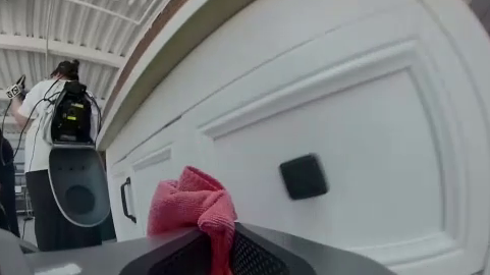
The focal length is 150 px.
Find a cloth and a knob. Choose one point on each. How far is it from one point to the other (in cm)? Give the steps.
Cloth: pixel (193, 208), depth ≈ 9.5 cm
Knob: pixel (305, 177), depth ≈ 9.8 cm
Difference across the image ≈ 7.8 cm
Depth difference = 9.8 − 9.5 = 0.3 cm
Straight-line distance = √(difference across the image² + depth difference²) = √(7.8² + 0.3²) = 7.8 cm
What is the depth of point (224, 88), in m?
0.164
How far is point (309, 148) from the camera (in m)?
0.111
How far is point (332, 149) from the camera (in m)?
0.100
